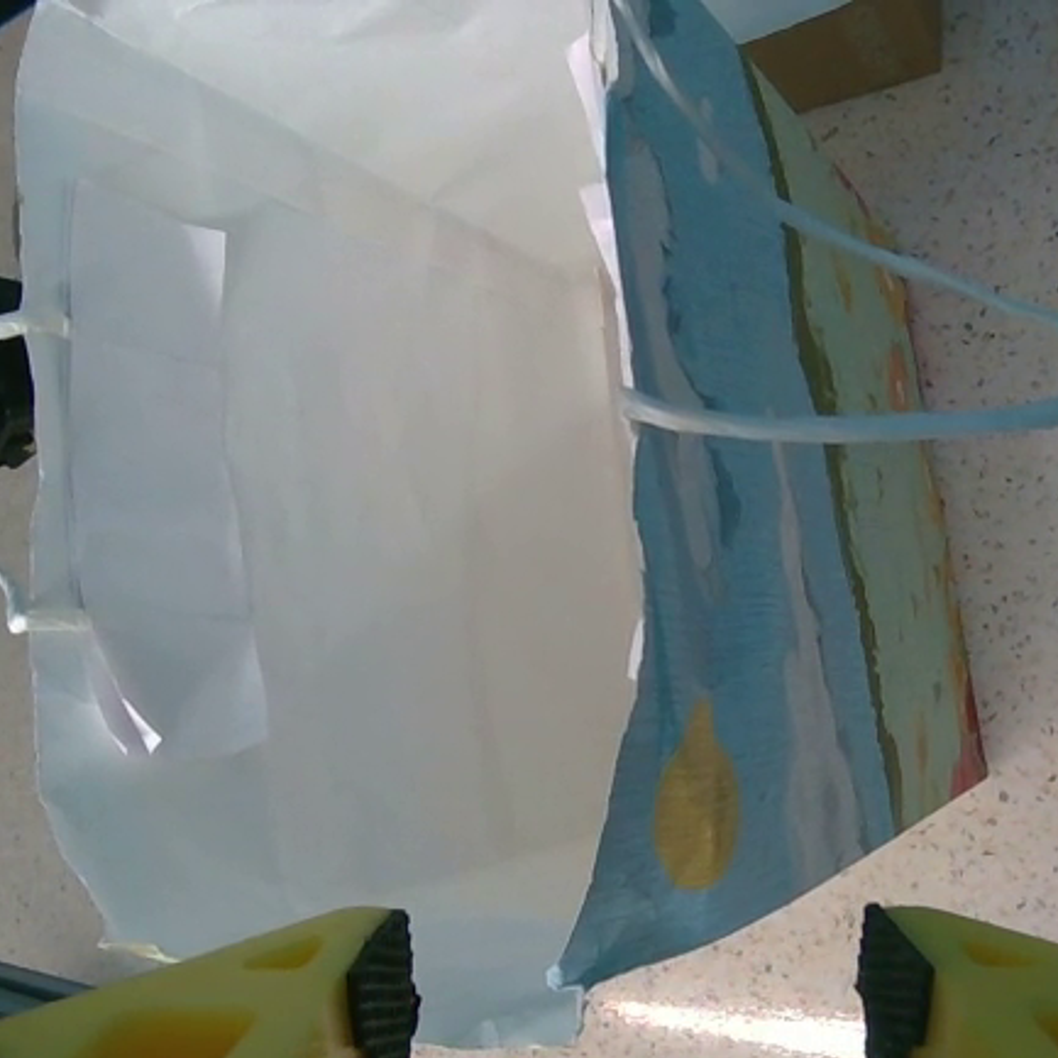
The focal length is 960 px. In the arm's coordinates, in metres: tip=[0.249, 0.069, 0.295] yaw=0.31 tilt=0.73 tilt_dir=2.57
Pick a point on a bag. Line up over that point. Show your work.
Bag: at (448, 489)
Going straight down, the gripper lands at: (1029, 744)
Gap right in the image ≈ -0.153 m
Gap up in the image ≈ 0.087 m
Image right, in the arm's axes = (cos(yaw), sin(yaw)) = (cos(0.31), sin(0.31)) = (0.952, 0.305)
Image up, in the arm's axes = (-sin(yaw), cos(yaw)) = (-0.305, 0.952)
Move = gap right * image right + gap up * image up = -0.153 * (0.952, 0.305) + 0.087 * (-0.305, 0.952) = (-0.172, 0.036) m
Target = tip + move = (0.249, 0.069) + (-0.172, 0.036) = (0.077, 0.105) m
Distance to move = sqrt((-0.172)^2 + 0.036^2) = 0.176 m
Lined up before moving (within 0.02 m)? 0.176 >= 0.02, so no
